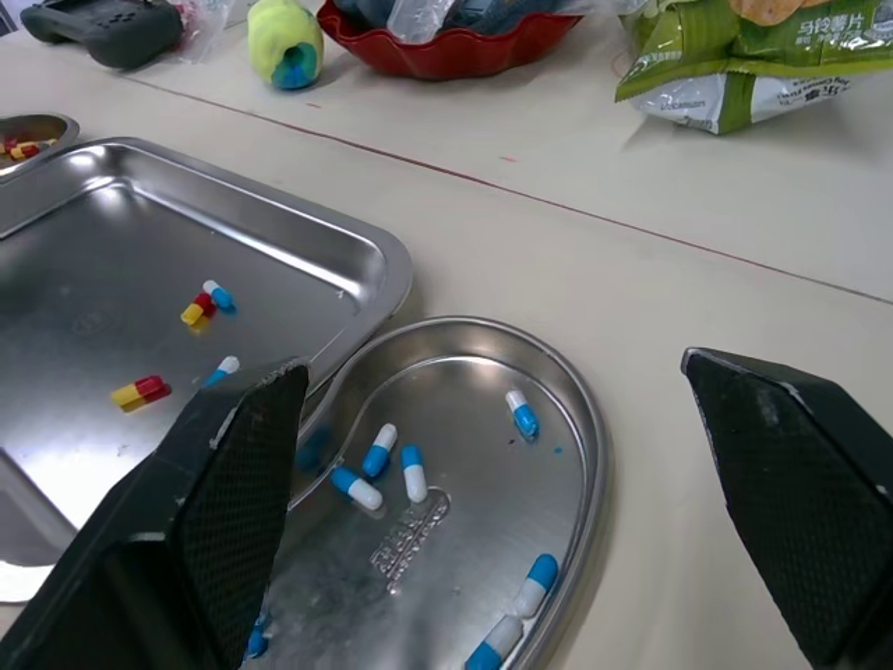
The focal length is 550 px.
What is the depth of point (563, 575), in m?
0.164
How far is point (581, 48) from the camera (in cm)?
46.2
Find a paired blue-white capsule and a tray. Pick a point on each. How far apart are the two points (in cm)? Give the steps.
Paired blue-white capsule: pixel (525, 419), depth ≈ 21.0 cm
Tray: pixel (364, 596), depth ≈ 17.7 cm
Offset in the image plane ≈ 7.8 cm
Depth offset = 21.0 - 17.7 = 3.3 cm
Distance = √(offset in the image plane² + depth offset²) = √(7.8² + 3.3²) = 8.5 cm
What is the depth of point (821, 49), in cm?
28.1
